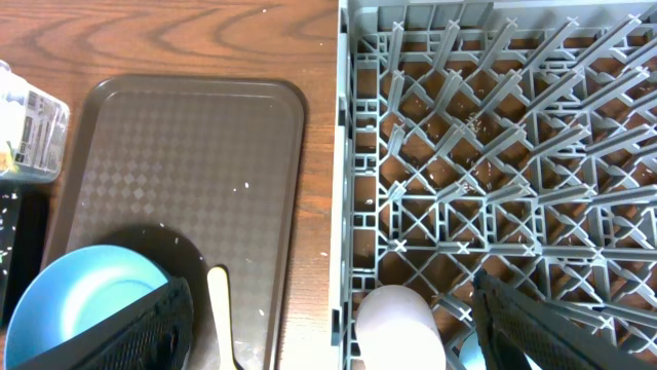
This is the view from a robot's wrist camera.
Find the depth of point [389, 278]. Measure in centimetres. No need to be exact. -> 36 centimeters
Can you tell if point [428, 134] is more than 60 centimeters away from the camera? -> no
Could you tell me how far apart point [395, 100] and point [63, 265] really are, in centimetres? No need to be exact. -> 41 centimeters
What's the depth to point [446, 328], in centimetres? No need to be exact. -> 35 centimeters
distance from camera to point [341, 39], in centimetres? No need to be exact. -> 32 centimeters
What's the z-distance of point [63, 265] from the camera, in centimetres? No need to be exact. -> 36 centimeters
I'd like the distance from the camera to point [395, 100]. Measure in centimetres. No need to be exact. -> 36 centimeters
